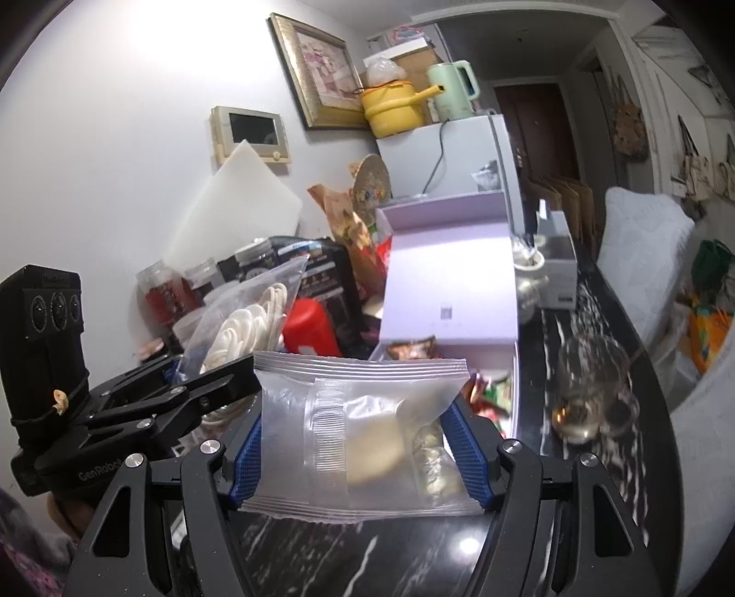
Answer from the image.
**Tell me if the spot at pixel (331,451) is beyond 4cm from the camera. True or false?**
true

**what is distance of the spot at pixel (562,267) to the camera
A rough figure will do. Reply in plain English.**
The z-distance from the camera to the spot at pixel (562,267) is 43cm.

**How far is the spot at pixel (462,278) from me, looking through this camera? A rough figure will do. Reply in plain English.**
The spot at pixel (462,278) appears at a camera distance of 43cm.

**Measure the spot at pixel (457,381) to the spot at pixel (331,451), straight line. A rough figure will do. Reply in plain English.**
The real-world distance between the spot at pixel (457,381) and the spot at pixel (331,451) is approximately 5cm.

